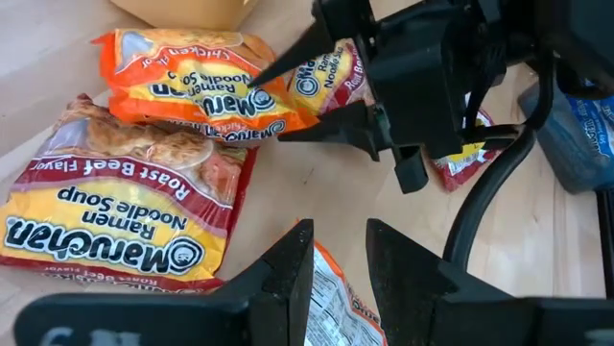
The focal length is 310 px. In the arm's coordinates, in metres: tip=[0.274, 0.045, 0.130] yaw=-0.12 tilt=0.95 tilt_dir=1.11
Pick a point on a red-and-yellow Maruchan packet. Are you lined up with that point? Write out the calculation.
Red-and-yellow Maruchan packet: pixel (120, 210)
Going straight down, the gripper lands at: (243, 293)
Offset right in the image ~ -0.084 m
Offset up in the image ~ 0.033 m
Image right, in the arm's axes = (cos(yaw), sin(yaw)) = (cos(-0.12), sin(-0.12)) = (0.993, -0.120)
Image up, in the arm's axes = (-sin(yaw), cos(yaw)) = (0.120, 0.993)
Move = offset right * image right + offset up * image up = -0.084 * (0.993, -0.120) + 0.033 * (0.120, 0.993) = (-0.079, 0.043) m
Target = tip + move = (0.274, 0.045) + (-0.079, 0.043) = (0.195, 0.088) m
Length of the move = sqrt((-0.079)**2 + 0.043**2) = 0.090 m
Lined up (within 0.02 m)? 0.090 >= 0.02, so no
